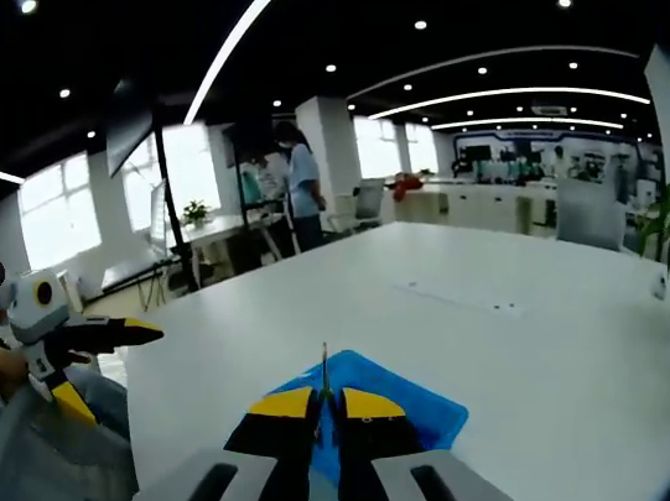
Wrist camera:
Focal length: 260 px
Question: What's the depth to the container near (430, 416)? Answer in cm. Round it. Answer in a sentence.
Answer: The container near (430, 416) has a depth from the camera of 20 centimeters.

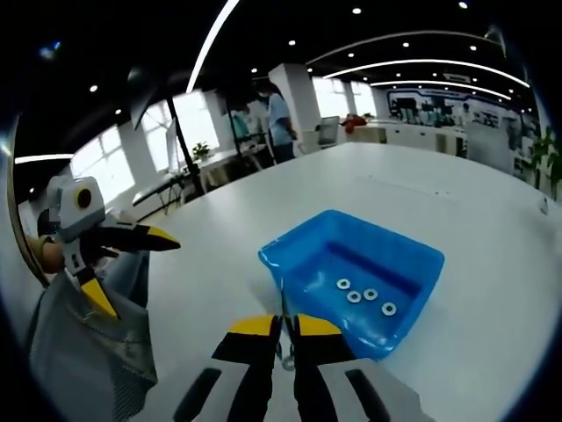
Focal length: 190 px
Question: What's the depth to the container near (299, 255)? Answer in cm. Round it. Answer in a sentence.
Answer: The container near (299, 255) has a depth from the camera of 23 centimeters.

